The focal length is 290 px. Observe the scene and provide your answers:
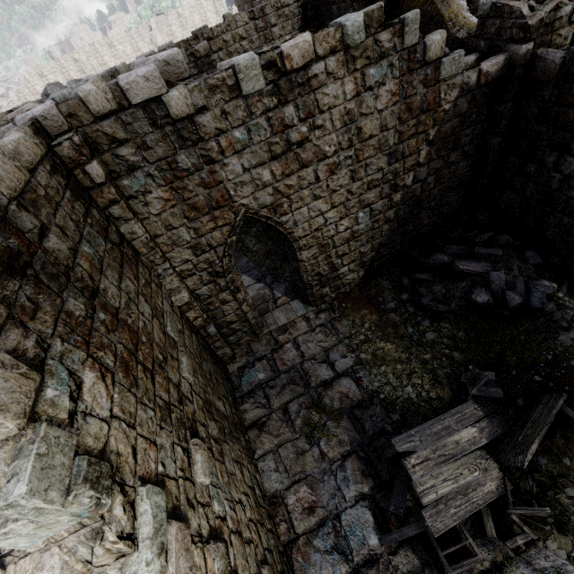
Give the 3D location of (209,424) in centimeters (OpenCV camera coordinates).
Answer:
(-144, 255, 531)

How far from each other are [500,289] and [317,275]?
4.64 meters

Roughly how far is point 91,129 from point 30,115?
2.39 ft

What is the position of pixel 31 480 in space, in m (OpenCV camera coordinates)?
(-1.73, 1.31, 1.95)

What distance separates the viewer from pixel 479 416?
594 centimetres

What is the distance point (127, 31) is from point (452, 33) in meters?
47.5

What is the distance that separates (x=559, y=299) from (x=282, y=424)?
7445mm

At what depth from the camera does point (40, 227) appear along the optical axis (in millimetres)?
3215

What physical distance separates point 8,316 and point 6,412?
819mm

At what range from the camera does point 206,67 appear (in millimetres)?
12008

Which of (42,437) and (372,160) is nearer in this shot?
(42,437)

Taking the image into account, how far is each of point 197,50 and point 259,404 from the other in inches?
534

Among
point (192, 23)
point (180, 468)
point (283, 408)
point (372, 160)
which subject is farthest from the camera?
point (192, 23)

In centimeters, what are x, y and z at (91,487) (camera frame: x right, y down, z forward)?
(-157, 160, 230)

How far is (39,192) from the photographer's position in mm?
3459

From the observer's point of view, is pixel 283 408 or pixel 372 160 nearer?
pixel 372 160

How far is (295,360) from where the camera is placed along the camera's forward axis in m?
8.23

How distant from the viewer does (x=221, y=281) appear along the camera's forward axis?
23.3 feet

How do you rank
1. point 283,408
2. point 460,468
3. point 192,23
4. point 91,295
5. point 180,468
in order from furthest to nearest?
point 192,23
point 283,408
point 460,468
point 180,468
point 91,295

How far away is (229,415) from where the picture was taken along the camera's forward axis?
6609mm

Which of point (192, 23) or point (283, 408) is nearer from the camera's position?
point (283, 408)

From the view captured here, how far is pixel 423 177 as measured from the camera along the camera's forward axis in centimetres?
747

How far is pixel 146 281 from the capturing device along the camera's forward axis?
17.8ft
